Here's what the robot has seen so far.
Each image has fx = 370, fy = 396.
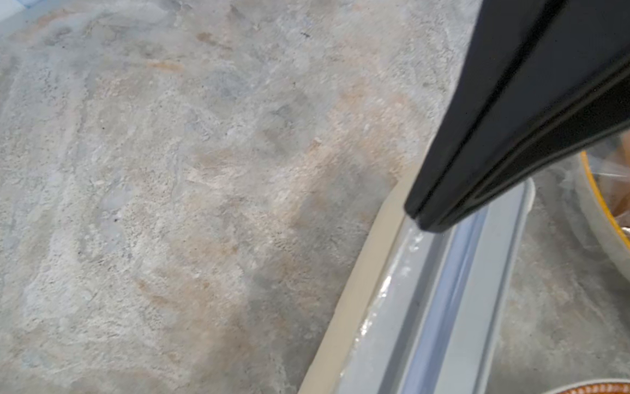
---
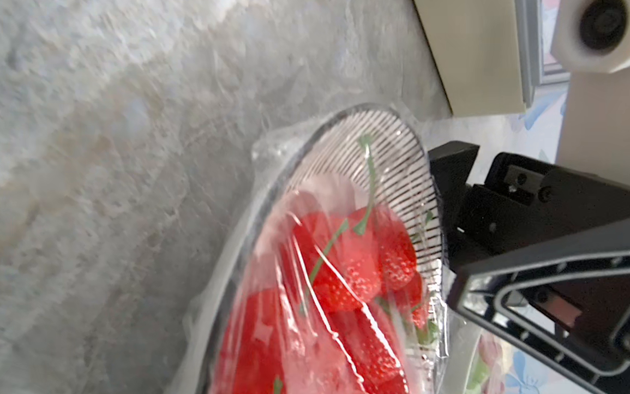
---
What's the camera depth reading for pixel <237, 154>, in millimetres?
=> 131 millimeters
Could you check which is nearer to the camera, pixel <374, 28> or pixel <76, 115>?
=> pixel <76, 115>
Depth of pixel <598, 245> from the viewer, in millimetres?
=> 137 millimeters
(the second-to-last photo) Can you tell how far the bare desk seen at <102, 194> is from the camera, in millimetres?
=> 200 millimeters
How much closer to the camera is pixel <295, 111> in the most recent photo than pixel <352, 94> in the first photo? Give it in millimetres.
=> 128 millimeters
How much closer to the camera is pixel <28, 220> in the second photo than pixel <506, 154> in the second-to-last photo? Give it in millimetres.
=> 31 millimeters
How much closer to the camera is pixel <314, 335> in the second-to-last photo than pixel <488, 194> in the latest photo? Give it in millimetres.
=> 40 millimeters
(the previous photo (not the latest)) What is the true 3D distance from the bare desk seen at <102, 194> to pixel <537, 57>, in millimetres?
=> 205 millimeters
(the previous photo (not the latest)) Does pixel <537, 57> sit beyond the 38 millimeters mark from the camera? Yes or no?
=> yes
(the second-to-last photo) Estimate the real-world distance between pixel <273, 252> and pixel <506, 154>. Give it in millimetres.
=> 133 millimeters
